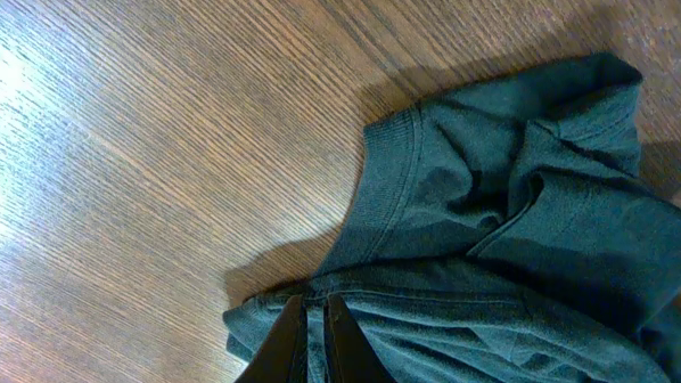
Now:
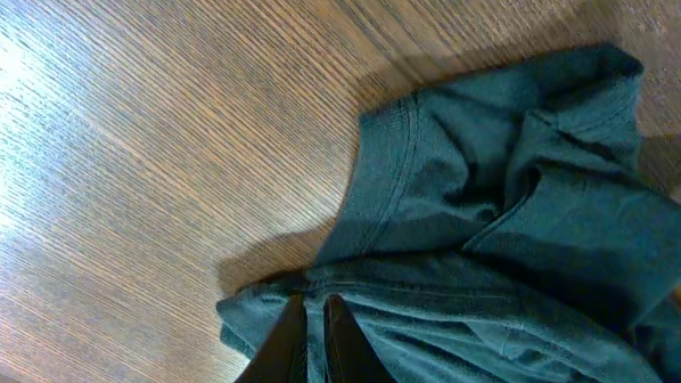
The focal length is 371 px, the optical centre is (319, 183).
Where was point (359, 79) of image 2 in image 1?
[354, 89]
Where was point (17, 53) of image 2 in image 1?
[17, 64]
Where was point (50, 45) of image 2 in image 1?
[50, 57]
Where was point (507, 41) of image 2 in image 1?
[499, 53]
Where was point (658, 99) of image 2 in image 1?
[648, 109]
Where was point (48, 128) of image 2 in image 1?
[47, 138]
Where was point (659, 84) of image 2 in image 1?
[648, 95]
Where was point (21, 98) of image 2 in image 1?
[20, 109]
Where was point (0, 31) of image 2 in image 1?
[1, 43]
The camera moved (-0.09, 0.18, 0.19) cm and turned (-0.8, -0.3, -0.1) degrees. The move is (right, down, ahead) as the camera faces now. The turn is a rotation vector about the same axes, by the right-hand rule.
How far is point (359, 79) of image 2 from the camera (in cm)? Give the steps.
In image 1: (354, 89)
Lens distortion: small
With the camera's turn undone = (354, 89) rotated by (0.8, 0.3, 0.1) degrees = (356, 83)
Shift in y = 83 − 79 = 4 px, too small to triangulate
Estimated depth ≈ 15.5 cm
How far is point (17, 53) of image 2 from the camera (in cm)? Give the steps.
In image 1: (17, 64)
Lens distortion: small
With the camera's turn undone = (17, 64) rotated by (0.8, 0.3, 0.1) degrees = (19, 58)
Shift in y = 58 − 53 = 5 px, too small to triangulate
Estimated depth ≈ 15.0 cm
